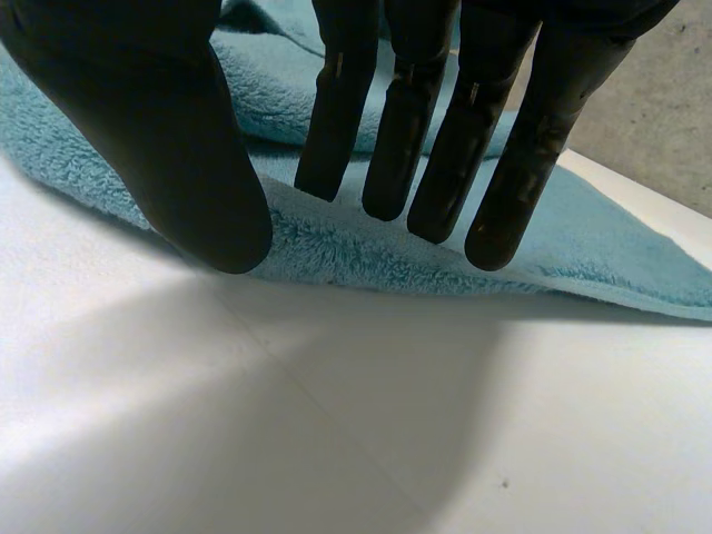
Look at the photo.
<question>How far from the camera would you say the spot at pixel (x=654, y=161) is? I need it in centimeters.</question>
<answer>Roughly 49.3 centimeters.</answer>
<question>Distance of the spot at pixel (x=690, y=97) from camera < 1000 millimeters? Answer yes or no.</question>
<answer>Yes.</answer>
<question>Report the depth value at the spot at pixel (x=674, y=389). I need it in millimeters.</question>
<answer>Depth: 240 millimeters.</answer>
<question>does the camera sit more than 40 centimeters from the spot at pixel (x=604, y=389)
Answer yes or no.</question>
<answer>No.</answer>
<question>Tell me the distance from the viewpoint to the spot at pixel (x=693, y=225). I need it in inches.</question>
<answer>I'd say 17.3 inches.</answer>
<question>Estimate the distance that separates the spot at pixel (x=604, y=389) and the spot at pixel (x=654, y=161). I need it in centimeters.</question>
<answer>I get 38.8 centimeters.</answer>
